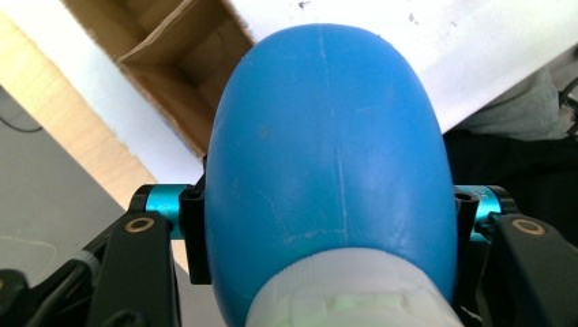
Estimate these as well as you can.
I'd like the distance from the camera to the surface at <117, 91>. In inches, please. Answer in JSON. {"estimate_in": 15}
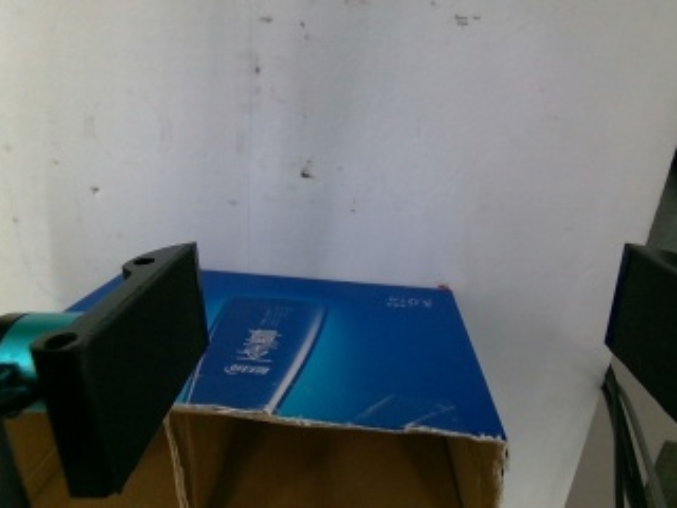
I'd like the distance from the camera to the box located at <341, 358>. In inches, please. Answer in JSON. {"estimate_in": 10}
